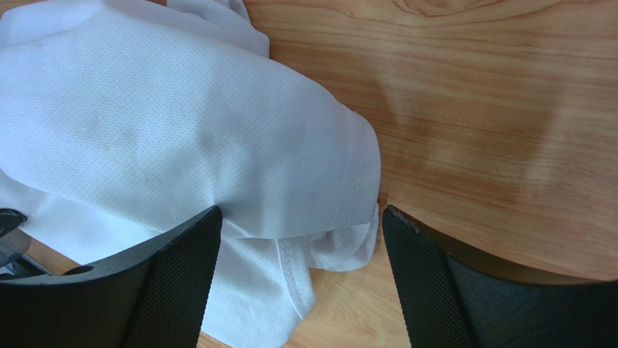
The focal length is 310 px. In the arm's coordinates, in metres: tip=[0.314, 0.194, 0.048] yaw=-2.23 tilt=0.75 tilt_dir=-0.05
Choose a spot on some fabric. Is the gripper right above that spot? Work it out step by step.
Fabric: at (164, 124)
Spot straight below the gripper: (303, 208)
Offset right in the image ≈ -0.038 m
Offset up in the image ≈ 0.043 m
Image right, in the arm's axes = (cos(yaw), sin(yaw)) = (cos(-2.23), sin(-2.23)) = (-0.612, -0.790)
Image up, in the arm's axes = (-sin(yaw), cos(yaw)) = (0.790, -0.612)
Move = offset right × image right + offset up × image up = -0.038 × (-0.612, -0.790) + 0.043 × (0.790, -0.612) = (0.057, 0.004) m
New position = tip + move = (0.314, 0.194) + (0.057, 0.004) = (0.371, 0.198) m
Length of the move = √(0.057² + 0.004²) = 0.057 m
Lined up (within 0.02 m)? 0.057 ≥ 0.02, so no
